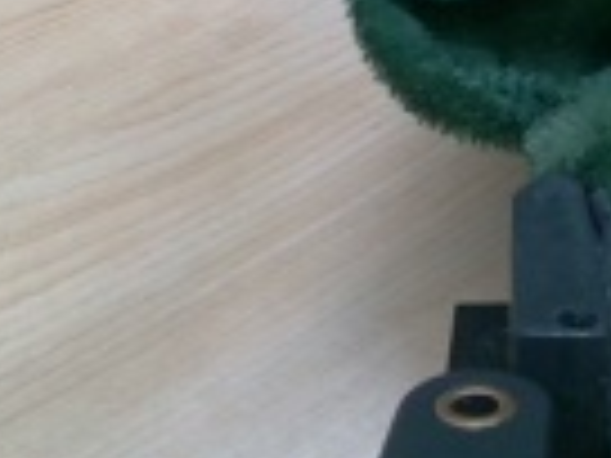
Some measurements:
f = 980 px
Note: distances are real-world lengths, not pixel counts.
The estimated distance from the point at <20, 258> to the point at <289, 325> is 57 mm.
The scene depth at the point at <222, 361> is 200 mm.
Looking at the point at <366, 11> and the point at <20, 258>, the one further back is the point at <20, 258>.
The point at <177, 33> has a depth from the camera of 240 mm.
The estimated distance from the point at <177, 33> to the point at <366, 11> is 113 mm.
